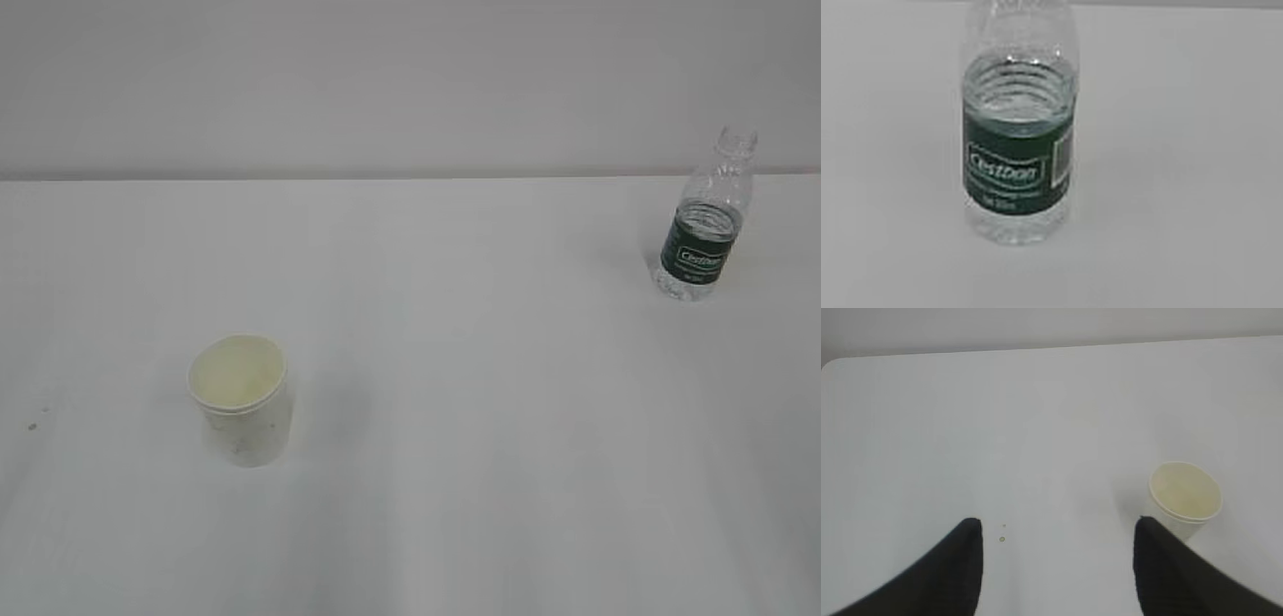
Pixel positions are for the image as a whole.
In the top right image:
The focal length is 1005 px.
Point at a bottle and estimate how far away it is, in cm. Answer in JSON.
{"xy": [1018, 83], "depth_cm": 48.2}
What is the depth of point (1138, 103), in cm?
64.8
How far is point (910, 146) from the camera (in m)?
0.600
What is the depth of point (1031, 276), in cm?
53.0
